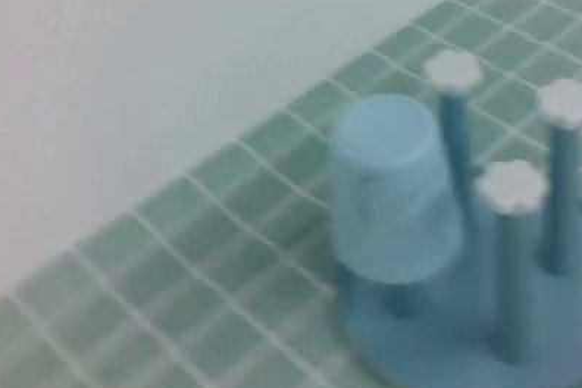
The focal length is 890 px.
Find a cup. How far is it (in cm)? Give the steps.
Pixel: (390, 193)
Opposite edges: (396, 94), (399, 284)
Size in pixels = √((399 - 396)² + (284 - 94)²) = 190 px
True size ≈ 10.1 cm
Distance from the camera = focal length · true size / size in pixels = 890 · 10.1 / 190 = 47.3 cm
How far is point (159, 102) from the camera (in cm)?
59.7
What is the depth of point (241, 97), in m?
0.65
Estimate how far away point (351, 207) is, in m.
0.47
